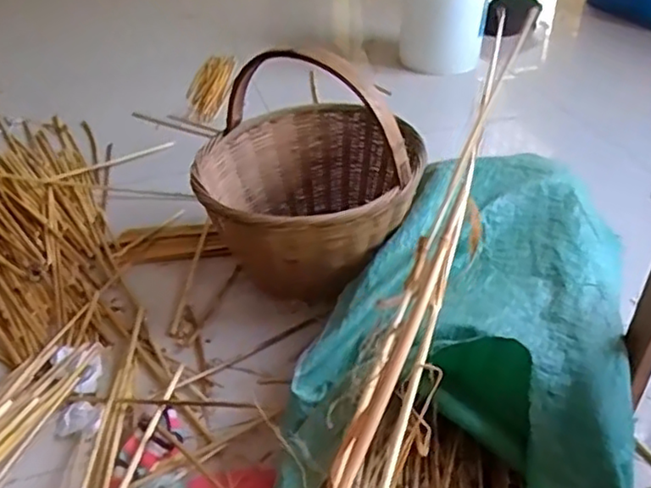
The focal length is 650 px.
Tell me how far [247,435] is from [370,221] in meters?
0.389

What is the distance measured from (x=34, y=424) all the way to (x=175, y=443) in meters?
0.243

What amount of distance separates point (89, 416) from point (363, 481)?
0.464 m

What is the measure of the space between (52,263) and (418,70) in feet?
4.459

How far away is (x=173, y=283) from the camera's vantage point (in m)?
1.263

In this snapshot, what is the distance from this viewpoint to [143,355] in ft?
3.661

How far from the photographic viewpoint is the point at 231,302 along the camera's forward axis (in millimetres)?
1229

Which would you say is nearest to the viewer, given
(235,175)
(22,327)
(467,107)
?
(22,327)

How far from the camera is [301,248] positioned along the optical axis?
1.065 meters

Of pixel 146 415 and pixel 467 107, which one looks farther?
pixel 467 107

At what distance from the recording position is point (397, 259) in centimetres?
105.0

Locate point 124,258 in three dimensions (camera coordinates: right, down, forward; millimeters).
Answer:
(-413, 30, 1328)

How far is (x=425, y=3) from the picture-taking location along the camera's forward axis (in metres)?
2.040

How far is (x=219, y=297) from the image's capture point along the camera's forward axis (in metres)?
1.244

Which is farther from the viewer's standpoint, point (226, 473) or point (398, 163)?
point (398, 163)

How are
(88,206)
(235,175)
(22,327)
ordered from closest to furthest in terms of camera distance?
(22,327), (235,175), (88,206)

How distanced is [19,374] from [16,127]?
1021mm

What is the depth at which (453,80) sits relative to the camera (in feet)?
7.175

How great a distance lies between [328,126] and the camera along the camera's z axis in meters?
1.369

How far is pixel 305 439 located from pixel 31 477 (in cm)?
42.8

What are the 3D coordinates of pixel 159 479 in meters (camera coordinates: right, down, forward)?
(-0.232, 0.329, 0.906)

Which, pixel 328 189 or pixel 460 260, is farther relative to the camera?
pixel 328 189

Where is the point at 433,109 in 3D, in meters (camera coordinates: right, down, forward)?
(0.369, -0.459, 2.215)
